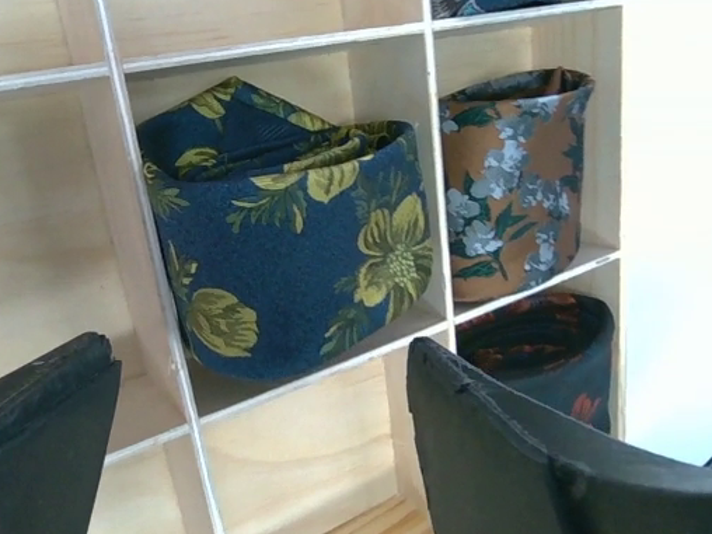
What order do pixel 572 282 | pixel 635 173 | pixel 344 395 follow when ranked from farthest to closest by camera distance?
1. pixel 635 173
2. pixel 572 282
3. pixel 344 395

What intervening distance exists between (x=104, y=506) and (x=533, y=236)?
19.5 cm

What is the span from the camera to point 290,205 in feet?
0.546

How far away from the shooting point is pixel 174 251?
0.541 ft

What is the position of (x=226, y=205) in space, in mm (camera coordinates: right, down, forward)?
(-35, -16, 159)

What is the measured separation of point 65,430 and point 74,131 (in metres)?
0.120

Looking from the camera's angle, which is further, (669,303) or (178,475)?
(669,303)

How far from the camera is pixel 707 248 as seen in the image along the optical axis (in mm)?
443

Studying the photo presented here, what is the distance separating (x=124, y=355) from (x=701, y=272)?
395mm

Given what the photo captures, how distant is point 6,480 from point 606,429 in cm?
29.3

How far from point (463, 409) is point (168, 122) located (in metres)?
0.149

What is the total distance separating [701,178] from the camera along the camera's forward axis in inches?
16.63

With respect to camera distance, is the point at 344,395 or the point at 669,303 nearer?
the point at 344,395

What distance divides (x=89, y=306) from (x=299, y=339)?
8.2 centimetres

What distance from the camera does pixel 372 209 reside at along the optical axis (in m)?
0.186

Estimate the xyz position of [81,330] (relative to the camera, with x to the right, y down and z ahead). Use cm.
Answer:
(-9.7, 2.2, 20.4)

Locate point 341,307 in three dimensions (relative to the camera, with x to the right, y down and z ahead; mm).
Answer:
(-5, 12, 186)

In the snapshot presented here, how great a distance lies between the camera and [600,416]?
0.995 feet

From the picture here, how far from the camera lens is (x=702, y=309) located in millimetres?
455

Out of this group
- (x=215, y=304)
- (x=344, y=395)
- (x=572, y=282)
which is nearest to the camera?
(x=215, y=304)

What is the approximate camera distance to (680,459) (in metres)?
0.481

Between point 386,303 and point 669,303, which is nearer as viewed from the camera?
point 386,303

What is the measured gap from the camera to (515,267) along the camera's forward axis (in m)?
0.242
